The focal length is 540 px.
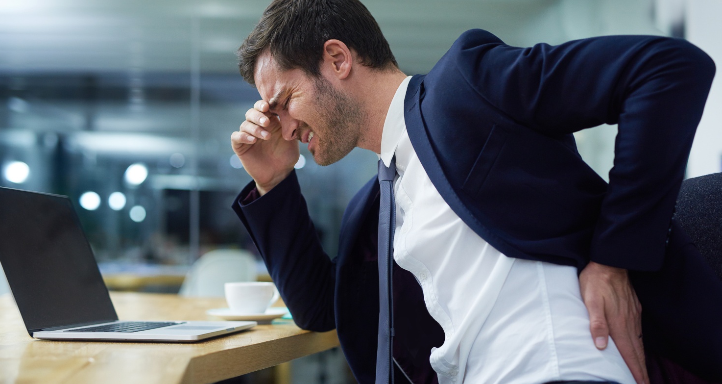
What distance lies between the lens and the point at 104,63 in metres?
4.93

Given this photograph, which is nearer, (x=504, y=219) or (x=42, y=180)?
(x=504, y=219)

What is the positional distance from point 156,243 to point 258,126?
4105mm

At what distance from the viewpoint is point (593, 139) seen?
3971mm

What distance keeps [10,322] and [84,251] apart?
9.4 inches

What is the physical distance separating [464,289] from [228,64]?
4.50 metres

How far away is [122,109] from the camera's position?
5.04 meters

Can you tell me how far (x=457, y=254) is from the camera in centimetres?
82

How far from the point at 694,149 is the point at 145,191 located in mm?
4285

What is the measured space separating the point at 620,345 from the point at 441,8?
151 inches

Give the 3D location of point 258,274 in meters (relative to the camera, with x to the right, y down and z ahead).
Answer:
(-0.81, 0.65, 4.24)

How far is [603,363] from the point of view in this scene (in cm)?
71

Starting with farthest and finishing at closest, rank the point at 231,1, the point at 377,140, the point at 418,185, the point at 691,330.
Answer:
the point at 231,1 → the point at 377,140 → the point at 418,185 → the point at 691,330

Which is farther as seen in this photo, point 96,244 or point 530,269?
point 96,244

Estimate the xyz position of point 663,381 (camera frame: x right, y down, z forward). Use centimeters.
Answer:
(43, 27, 77)

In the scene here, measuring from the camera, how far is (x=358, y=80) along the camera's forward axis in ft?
3.64

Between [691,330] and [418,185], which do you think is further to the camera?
[418,185]

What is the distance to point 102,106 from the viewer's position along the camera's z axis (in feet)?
16.5

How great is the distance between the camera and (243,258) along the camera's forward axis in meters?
3.13

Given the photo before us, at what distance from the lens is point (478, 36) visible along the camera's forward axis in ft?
2.87

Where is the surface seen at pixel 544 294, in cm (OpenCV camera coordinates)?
(26, 14, 76)

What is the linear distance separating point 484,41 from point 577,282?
40 cm

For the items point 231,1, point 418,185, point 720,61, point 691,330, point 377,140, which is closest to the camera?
point 691,330
